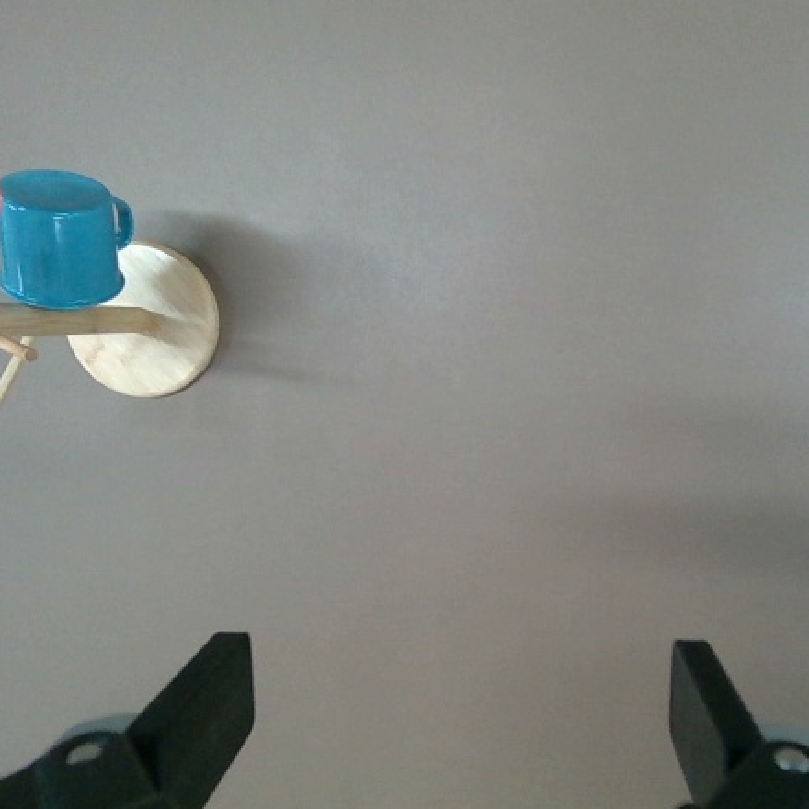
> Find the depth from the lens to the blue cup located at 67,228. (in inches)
Somewhere near 17.7 in.
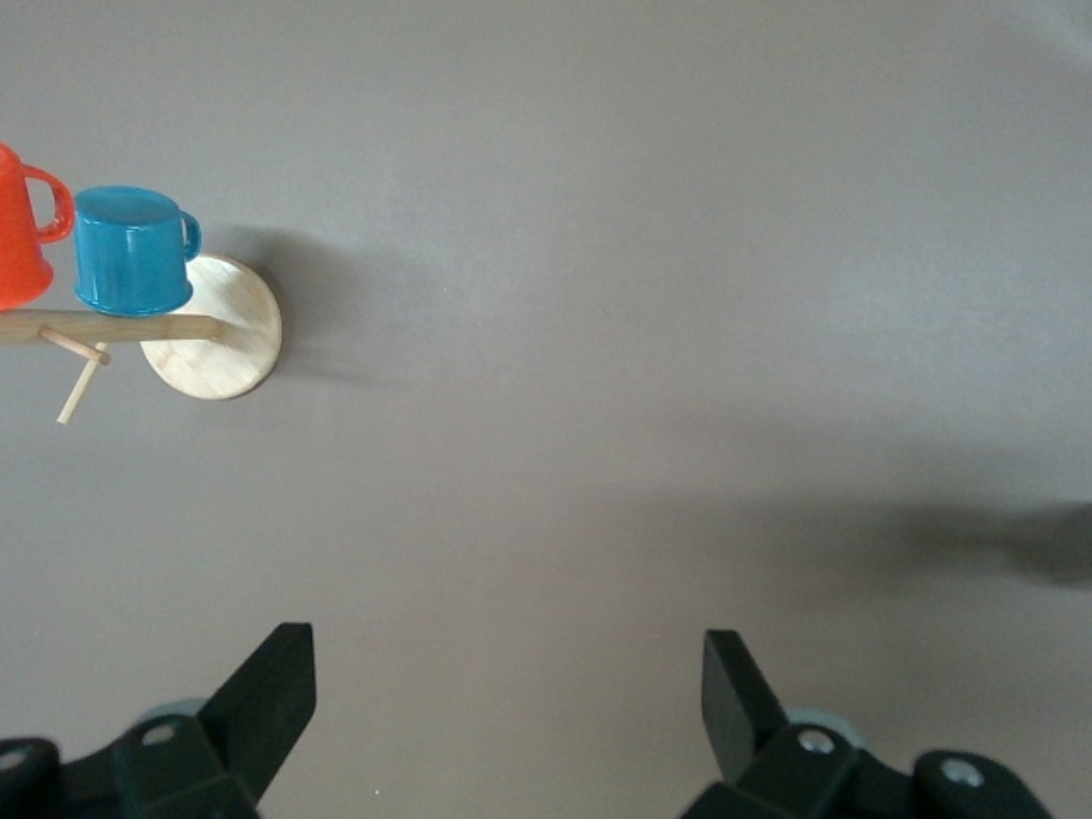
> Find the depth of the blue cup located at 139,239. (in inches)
Somewhere near 17.5 in.
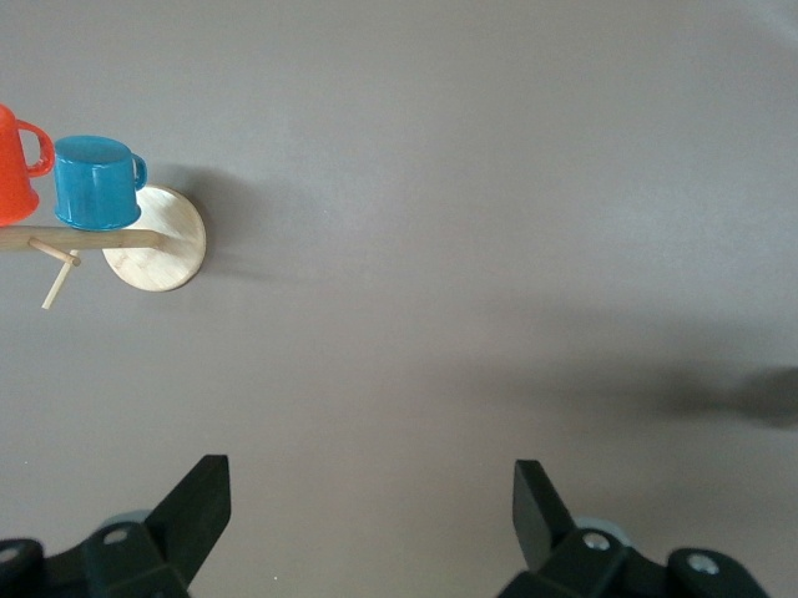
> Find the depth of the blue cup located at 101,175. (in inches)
Somewhere near 17.5 in.
